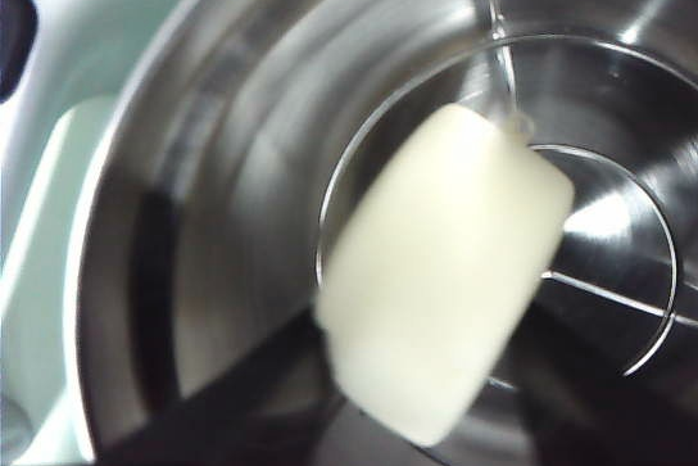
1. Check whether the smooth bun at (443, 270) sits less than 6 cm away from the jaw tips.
yes
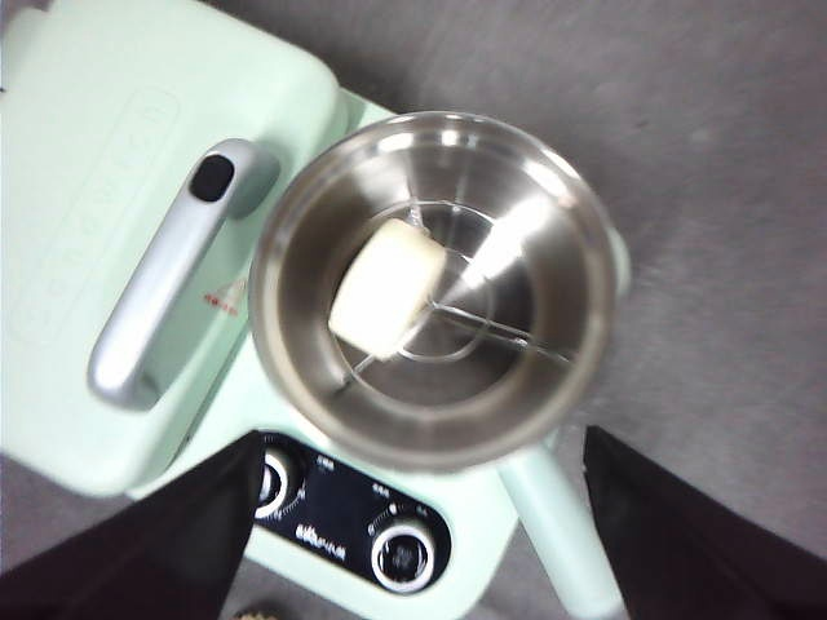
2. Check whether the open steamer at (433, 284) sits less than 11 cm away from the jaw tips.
no
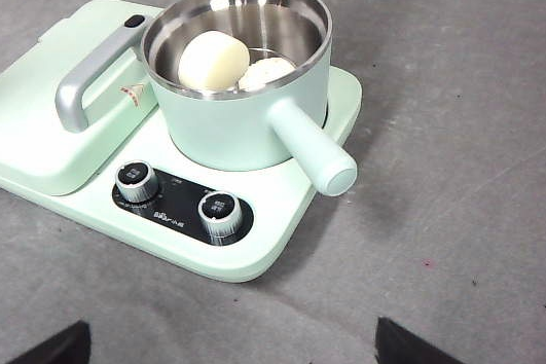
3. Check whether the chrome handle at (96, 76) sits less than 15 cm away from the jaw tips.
no
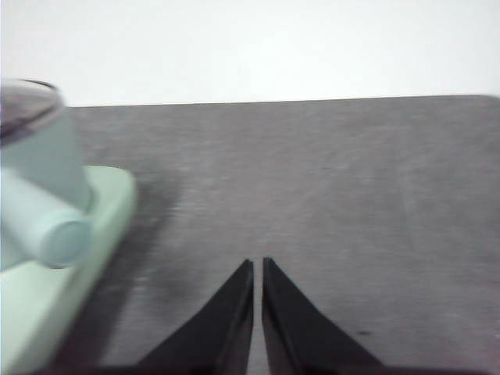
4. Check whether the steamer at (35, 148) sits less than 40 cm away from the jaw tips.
yes
